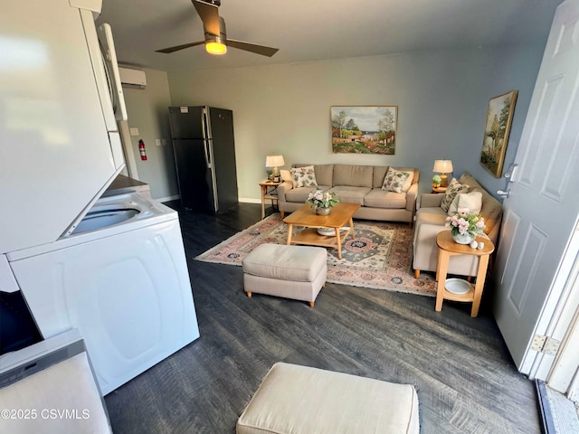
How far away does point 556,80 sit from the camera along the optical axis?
1.56 meters

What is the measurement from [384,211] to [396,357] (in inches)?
103

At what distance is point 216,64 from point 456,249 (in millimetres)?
4645

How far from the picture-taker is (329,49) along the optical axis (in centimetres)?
385

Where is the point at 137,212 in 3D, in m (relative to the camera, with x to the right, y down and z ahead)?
(-1.01, -0.03, 1.86)

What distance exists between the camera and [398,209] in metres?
4.01

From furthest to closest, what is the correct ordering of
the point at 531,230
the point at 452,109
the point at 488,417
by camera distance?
the point at 452,109
the point at 531,230
the point at 488,417

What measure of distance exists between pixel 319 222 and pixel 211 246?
56.8 inches

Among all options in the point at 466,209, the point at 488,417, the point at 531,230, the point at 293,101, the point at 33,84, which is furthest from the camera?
the point at 293,101

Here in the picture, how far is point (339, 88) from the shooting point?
457cm

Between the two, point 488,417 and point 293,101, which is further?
point 293,101

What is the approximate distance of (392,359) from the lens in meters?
1.75

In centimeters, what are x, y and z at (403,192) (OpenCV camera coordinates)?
(169, -37, 412)

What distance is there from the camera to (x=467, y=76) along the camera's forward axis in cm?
387

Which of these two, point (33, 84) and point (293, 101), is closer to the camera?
point (33, 84)

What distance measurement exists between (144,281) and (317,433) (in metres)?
1.19

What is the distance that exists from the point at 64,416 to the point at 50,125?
118 centimetres

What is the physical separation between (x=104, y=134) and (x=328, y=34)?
2896mm

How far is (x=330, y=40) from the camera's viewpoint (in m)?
3.44

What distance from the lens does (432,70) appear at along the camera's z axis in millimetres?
4031

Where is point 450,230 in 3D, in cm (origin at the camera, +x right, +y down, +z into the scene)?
(130, 11, 226)

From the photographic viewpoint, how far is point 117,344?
155cm

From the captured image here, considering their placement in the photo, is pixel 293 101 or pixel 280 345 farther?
pixel 293 101
